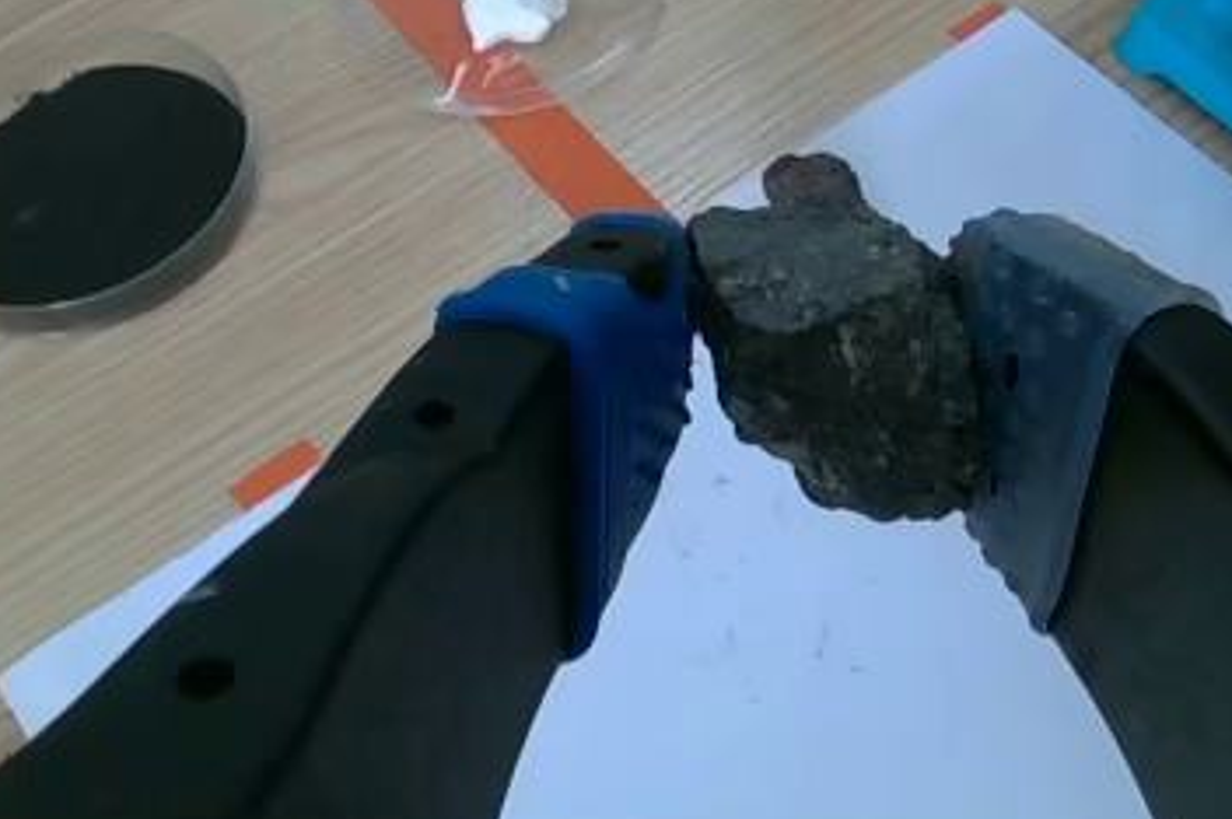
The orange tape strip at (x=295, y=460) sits 30.5 centimeters from the camera.
